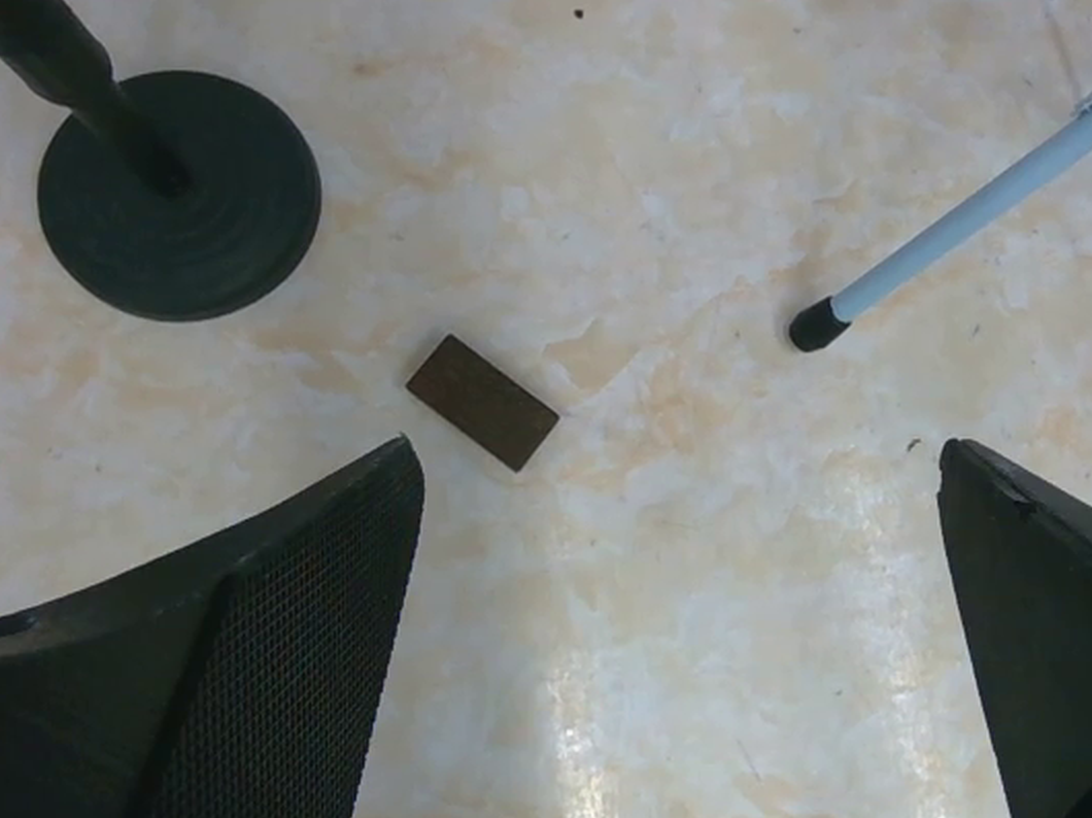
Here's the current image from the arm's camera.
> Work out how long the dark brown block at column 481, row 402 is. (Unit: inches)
Measured end to end, the dark brown block at column 481, row 402 is approximately 2.4 inches.
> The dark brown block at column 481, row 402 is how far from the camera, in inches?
In this image, the depth of the dark brown block at column 481, row 402 is roughly 14.8 inches.
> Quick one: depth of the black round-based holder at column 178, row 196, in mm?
From where the picture was taken, the black round-based holder at column 178, row 196 is about 367 millimetres away.
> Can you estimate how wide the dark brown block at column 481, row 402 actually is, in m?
Measured across, the dark brown block at column 481, row 402 comes to 0.030 metres.
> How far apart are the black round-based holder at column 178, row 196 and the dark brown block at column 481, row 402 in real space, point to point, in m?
Taking depth into account, the black round-based holder at column 178, row 196 and the dark brown block at column 481, row 402 are 0.151 metres apart.
